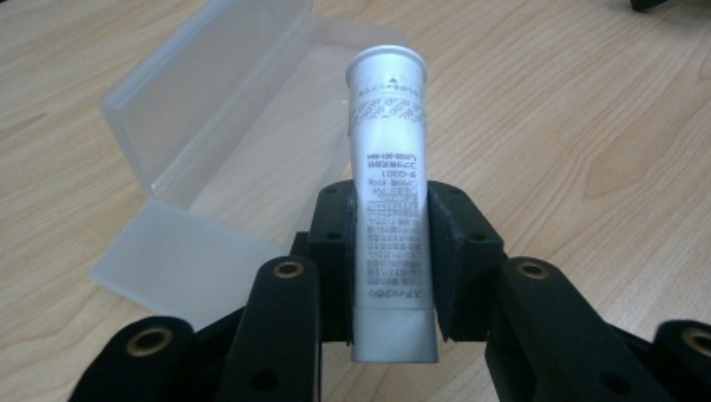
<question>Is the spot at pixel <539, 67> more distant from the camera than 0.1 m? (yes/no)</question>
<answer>Yes.</answer>
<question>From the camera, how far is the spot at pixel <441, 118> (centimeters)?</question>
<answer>Looks like 21.9 cm.</answer>
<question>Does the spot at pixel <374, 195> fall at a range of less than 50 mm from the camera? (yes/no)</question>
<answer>No.</answer>
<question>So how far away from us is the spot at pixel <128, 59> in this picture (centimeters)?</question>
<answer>27.5 cm, roughly.</answer>
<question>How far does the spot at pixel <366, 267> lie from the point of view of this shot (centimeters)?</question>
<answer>It's 9.1 cm away.</answer>
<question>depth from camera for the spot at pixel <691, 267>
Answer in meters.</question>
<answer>Maybe 0.160 m.</answer>
